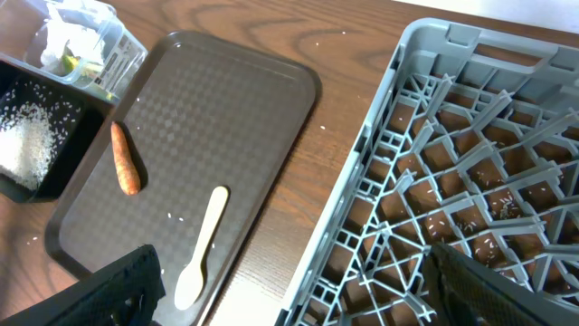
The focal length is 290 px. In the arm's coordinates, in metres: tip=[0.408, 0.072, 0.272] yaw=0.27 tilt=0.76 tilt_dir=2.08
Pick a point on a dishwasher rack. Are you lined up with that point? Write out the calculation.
Dishwasher rack: at (469, 181)
Spot straight below the gripper: (338, 258)
Gap right in the image ~ 0.151 m
Gap up in the image ~ 0.084 m
Image right, in the arm's axes = (cos(yaw), sin(yaw)) = (cos(0.27), sin(0.27)) = (0.964, 0.267)
Image up, in the arm's axes = (-sin(yaw), cos(yaw)) = (-0.267, 0.964)
Move = gap right * image right + gap up * image up = 0.151 * (0.964, 0.267) + 0.084 * (-0.267, 0.964) = (0.123, 0.121) m
New position = tip + move = (0.408, 0.072) + (0.123, 0.121) = (0.531, 0.193) m
Length of the move = sqrt(0.123**2 + 0.121**2) = 0.173 m
Lined up (within 0.02 m)? 0.173 >= 0.02, so no
